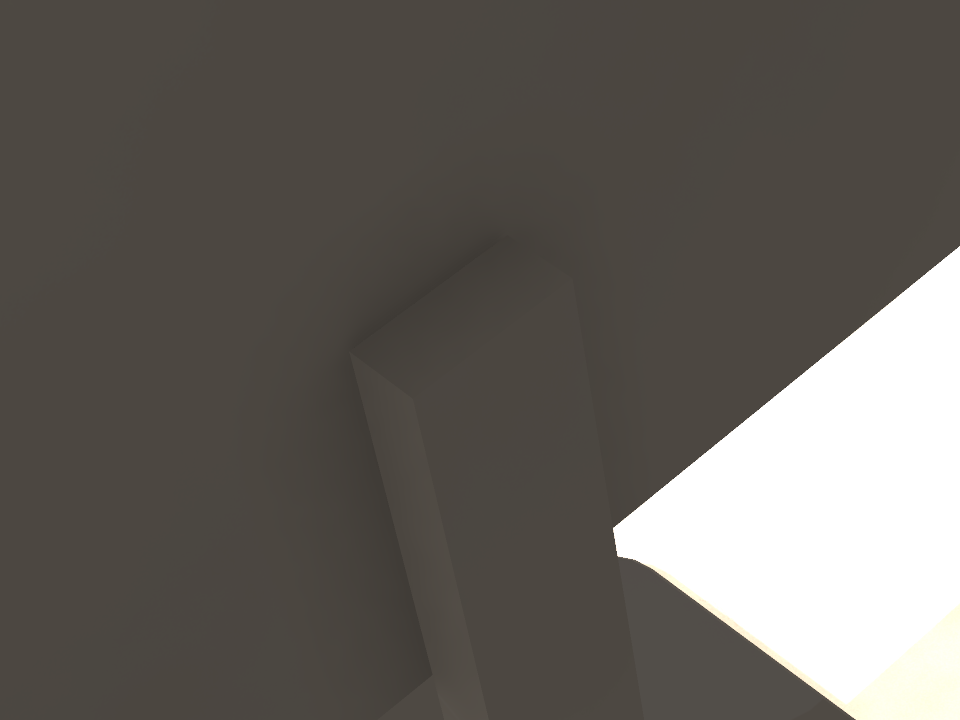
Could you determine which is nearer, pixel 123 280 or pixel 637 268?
pixel 123 280

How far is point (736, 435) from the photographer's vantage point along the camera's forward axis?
3.248 ft

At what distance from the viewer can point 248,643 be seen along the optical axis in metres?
0.688

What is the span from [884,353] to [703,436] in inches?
9.15

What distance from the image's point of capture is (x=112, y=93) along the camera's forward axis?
1.834 ft

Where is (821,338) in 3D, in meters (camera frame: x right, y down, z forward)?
(0.108, -0.007, 0.815)

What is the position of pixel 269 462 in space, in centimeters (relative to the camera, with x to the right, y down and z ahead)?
(-5.4, 2.6, 65.7)

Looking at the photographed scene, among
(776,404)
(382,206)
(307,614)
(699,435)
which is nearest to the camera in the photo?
(382,206)

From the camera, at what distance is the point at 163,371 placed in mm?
613

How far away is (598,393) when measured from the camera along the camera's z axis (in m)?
0.744

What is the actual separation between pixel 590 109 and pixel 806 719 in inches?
11.51

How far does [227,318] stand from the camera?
620 mm

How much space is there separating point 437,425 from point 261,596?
0.237 ft

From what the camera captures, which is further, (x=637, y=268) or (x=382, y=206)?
(x=637, y=268)

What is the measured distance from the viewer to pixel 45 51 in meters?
0.540

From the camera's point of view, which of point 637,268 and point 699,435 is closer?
point 637,268

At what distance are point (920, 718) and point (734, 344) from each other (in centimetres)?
18.4

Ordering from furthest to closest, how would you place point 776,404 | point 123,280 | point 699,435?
1. point 776,404
2. point 699,435
3. point 123,280

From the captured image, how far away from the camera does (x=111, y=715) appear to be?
2.177 ft

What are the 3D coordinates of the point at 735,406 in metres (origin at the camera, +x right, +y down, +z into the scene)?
(0.079, 0.014, 0.800)

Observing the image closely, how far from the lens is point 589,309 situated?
2.365 feet

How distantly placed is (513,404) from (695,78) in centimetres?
10.6
